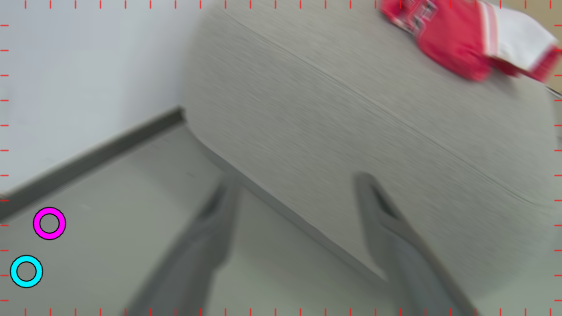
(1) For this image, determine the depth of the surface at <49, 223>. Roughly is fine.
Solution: 48 cm
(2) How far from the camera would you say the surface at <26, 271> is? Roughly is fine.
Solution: 43 cm
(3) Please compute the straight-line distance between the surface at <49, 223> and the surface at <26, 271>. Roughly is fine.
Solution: 8 cm
